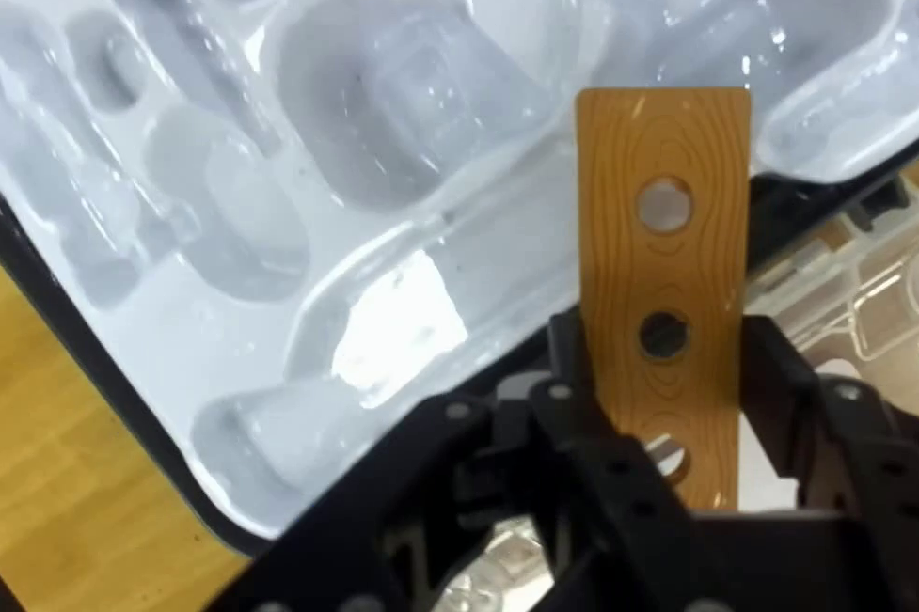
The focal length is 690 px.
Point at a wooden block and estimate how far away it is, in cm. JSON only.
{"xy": [663, 138], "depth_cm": 15.3}
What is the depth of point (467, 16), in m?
0.193
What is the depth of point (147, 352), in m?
0.218
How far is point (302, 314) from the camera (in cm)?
21.7
